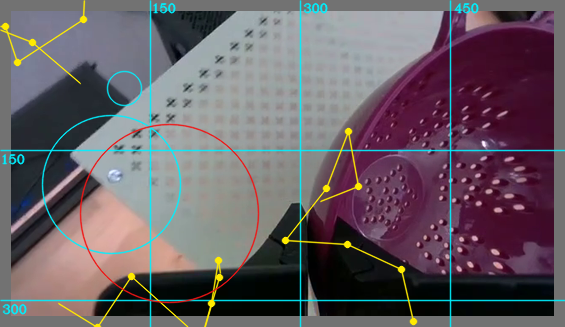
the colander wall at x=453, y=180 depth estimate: 151mm.
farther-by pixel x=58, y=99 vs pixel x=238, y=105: 389mm.
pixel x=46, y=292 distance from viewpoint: 297mm.
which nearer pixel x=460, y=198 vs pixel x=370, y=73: Pixel x=460, y=198.
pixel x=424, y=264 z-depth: 148mm.
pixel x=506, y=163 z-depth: 142mm.
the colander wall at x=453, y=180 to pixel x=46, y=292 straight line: 404mm.
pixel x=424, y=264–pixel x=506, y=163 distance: 68mm.
